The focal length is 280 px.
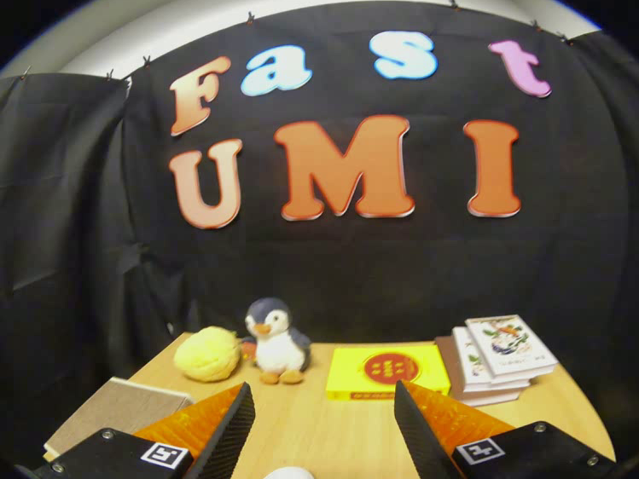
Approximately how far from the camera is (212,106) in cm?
81.8

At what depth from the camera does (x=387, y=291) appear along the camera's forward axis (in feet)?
2.51

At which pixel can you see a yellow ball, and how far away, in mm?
(206, 353), 557 mm

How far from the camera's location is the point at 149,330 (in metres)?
0.98

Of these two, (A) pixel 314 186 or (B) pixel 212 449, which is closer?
(B) pixel 212 449

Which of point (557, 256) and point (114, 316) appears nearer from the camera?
point (557, 256)

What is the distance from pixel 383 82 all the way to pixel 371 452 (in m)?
0.98

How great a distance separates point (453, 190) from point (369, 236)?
271mm

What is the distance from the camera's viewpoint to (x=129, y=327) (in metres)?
0.91

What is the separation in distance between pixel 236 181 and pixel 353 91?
1.536 feet

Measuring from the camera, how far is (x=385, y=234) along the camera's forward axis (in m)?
0.74

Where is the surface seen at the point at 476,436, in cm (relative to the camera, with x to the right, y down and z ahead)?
(5.9, 8.2, 6.6)

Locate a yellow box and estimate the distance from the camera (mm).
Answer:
[387,372], 513 mm

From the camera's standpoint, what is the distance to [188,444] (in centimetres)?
6.6

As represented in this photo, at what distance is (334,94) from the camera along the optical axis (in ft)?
2.32

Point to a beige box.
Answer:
(121, 410)

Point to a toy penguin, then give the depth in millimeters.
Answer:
(278, 340), 587 millimeters

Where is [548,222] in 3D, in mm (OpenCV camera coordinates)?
(656, -82, 609)

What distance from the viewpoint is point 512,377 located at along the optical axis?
0.38 metres

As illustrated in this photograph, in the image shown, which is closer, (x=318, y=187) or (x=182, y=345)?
(x=182, y=345)

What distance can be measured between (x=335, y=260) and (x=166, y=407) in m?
0.61

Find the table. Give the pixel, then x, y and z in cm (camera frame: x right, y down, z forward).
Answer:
(332,440), at (2.1, 39.8, 36.7)
